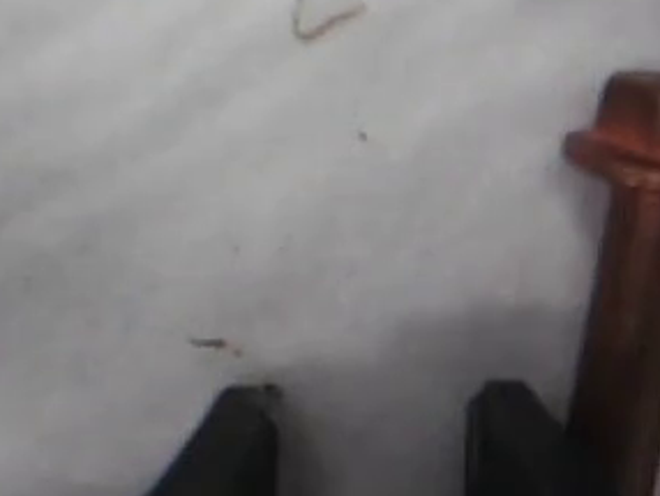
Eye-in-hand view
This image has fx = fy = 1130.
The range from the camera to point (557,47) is 11.1cm.
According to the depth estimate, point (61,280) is 12.0cm from the camera.
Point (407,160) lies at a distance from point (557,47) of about 1.9cm.
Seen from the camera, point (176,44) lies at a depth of 11.3cm.
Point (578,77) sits 11.1cm from the camera.
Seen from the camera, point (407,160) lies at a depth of 11.4cm.
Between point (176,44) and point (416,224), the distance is 3.0cm.
